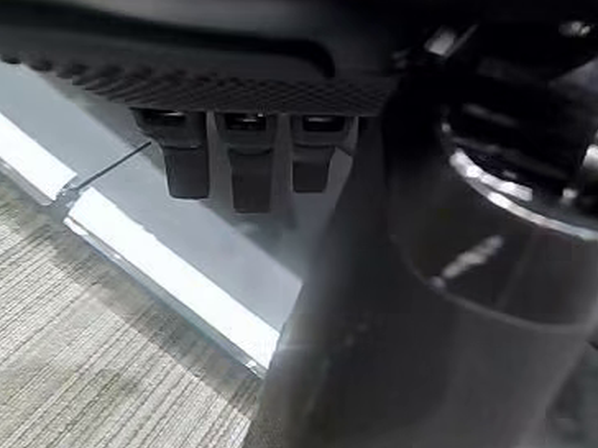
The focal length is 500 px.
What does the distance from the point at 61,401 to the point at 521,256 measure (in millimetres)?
626

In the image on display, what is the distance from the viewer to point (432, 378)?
0.06m

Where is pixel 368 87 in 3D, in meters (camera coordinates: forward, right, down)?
(0.066, 0.009, -0.019)

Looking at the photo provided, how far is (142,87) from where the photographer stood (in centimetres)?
7.2

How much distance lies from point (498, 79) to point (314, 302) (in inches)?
1.60

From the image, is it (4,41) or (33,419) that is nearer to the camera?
(4,41)

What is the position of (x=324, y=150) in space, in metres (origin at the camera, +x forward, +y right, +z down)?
(0.158, 0.008, -0.024)

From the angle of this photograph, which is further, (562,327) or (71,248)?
(71,248)

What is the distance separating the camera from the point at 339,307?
2.77 inches

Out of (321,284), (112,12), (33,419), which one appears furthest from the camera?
(33,419)

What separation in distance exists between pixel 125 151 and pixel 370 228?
0.56 metres

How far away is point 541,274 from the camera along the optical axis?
2.17 inches

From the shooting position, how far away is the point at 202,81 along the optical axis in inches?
2.80

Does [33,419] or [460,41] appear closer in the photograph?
[460,41]

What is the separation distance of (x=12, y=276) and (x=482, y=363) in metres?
0.68

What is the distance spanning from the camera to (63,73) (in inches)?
2.52

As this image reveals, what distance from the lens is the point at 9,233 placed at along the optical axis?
2.121ft

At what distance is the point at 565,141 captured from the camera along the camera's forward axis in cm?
6.0

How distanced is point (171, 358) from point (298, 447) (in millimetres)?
602

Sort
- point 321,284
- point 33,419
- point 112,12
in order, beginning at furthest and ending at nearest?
point 33,419
point 321,284
point 112,12

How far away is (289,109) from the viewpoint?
0.08m

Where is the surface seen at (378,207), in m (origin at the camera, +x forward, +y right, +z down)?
(0.064, 0.010, -0.002)
